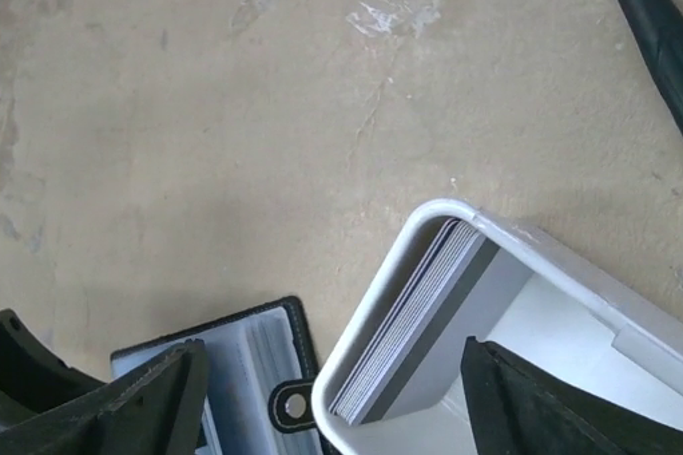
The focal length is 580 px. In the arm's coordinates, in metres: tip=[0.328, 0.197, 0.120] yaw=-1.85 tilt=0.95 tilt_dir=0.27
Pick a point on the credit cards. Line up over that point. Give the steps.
Credit cards: at (415, 309)
Spot straight below the gripper: (450, 336)
Gap right in the picture ≈ -0.004 m
Gap up in the picture ≈ 0.011 m
Picture right, in the arm's axes = (cos(yaw), sin(yaw)) = (cos(-1.85), sin(-1.85)) = (-0.276, -0.961)
Picture up, in the arm's axes = (-sin(yaw), cos(yaw)) = (0.961, -0.276)
Move = gap right * picture right + gap up * picture up = -0.004 * (-0.276, -0.961) + 0.011 * (0.961, -0.276) = (0.012, 0.001) m
Goal = tip + move = (0.328, 0.197) + (0.012, 0.001) = (0.340, 0.198) m
Length of the move = sqrt(0.012^2 + 0.001^2) = 0.012 m
Lined up already (within 0.02 m)? 0.012 < 0.02, so yes
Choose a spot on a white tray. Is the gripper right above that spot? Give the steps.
White tray: at (568, 276)
Spot straight below the gripper: (450, 336)
Gap right in the picture ≈ 0.045 m
Gap up in the picture ≈ 0.023 m
Picture right, in the arm's axes = (cos(yaw), sin(yaw)) = (cos(-1.85), sin(-1.85)) = (-0.276, -0.961)
Picture up, in the arm's axes = (-sin(yaw), cos(yaw)) = (0.961, -0.276)
Move = gap right * picture right + gap up * picture up = 0.045 * (-0.276, -0.961) + 0.023 * (0.961, -0.276) = (0.010, -0.050) m
Goal = tip + move = (0.328, 0.197) + (0.010, -0.050) = (0.338, 0.147) m
Length of the move = sqrt(0.010^2 + (-0.050)^2) = 0.051 m
Lined up (within 0.02 m)? 0.051 >= 0.02, so no
